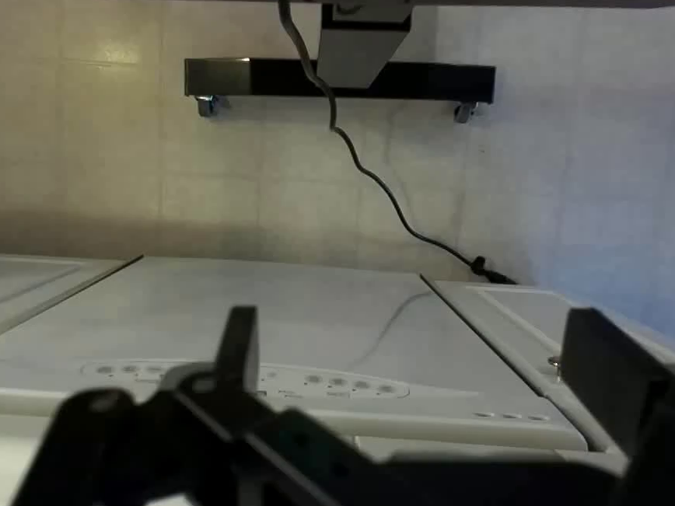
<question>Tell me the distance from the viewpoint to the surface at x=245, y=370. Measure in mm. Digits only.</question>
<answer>128</answer>
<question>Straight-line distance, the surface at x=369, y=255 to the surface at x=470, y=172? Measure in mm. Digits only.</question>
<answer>270</answer>
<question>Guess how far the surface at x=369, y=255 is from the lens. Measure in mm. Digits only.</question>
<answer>1241</answer>
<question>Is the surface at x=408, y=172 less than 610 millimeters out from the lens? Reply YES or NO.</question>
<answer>NO</answer>
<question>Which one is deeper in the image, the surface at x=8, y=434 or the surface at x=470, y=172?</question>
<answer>surface at x=470, y=172</answer>
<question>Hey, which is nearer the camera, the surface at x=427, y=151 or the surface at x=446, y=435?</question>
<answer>surface at x=446, y=435</answer>
